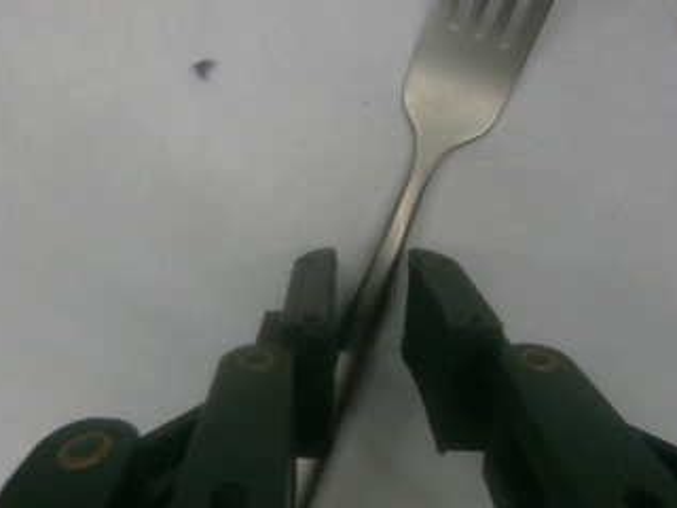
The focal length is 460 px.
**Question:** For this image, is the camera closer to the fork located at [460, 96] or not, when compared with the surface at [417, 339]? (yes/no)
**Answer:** No.

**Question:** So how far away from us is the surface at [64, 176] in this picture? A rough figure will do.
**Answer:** Around 12 centimeters.

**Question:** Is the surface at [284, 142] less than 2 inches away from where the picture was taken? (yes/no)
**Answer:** No.

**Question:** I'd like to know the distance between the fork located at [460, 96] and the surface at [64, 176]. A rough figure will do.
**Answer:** Around 10 centimeters.

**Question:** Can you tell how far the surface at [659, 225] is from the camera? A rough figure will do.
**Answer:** Around 11 centimeters.

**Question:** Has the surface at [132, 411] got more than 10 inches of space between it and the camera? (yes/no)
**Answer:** No.

